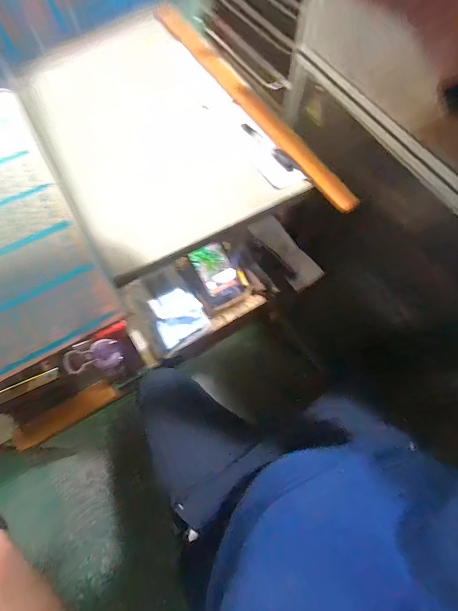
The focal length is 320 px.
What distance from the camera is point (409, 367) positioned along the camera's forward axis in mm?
656

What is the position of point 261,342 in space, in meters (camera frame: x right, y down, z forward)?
(0.117, 0.132, 1.137)

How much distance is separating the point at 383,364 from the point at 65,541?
1060mm

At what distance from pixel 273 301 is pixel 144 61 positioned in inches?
28.30

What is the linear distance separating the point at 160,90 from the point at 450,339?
2.375ft

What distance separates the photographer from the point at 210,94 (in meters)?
0.608

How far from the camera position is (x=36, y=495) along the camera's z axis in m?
0.976

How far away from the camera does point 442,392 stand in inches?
24.05

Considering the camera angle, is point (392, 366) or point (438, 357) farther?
point (392, 366)

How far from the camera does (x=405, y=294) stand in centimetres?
62.0

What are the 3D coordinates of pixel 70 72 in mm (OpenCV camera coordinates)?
(-327, -482, 660)

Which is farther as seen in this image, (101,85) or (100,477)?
(100,477)

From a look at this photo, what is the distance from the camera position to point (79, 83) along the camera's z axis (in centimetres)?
63.1

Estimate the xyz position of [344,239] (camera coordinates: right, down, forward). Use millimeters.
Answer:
(250, -143, 690)

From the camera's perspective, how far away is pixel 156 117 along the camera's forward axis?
1.972 ft

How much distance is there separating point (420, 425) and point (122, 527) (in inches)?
38.30

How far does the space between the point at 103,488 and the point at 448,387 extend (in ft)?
3.466

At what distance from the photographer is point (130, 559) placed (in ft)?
3.357

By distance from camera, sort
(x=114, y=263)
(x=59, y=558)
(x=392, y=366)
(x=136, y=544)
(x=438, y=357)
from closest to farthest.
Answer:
(x=114, y=263), (x=438, y=357), (x=392, y=366), (x=59, y=558), (x=136, y=544)

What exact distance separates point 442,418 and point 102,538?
3.422 ft

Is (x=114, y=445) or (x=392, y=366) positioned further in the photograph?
(x=114, y=445)

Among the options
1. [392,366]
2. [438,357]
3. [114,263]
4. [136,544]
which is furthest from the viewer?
[136,544]

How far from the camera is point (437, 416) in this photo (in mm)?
628
